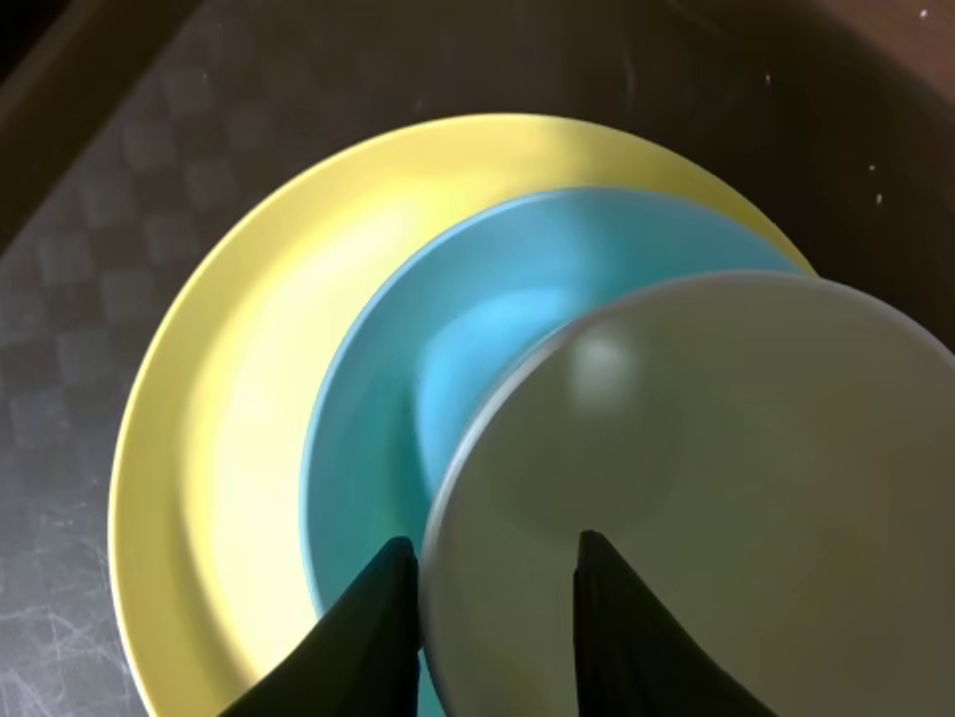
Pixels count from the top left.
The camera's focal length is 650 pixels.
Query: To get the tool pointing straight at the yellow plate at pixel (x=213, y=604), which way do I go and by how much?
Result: Left 2.5 inches, down 1.7 inches
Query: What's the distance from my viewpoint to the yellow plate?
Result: Approximately 5.9 inches
